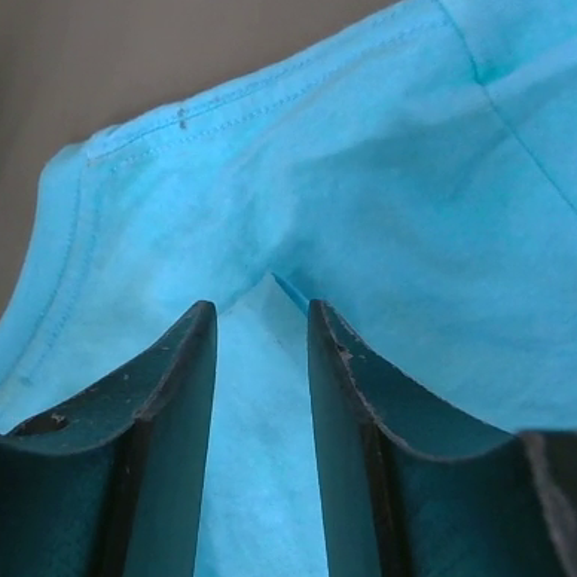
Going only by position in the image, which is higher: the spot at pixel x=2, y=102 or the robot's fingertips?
The spot at pixel x=2, y=102.
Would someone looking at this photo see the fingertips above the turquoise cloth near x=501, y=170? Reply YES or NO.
NO.
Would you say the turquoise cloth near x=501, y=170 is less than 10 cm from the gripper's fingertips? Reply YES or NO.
YES.
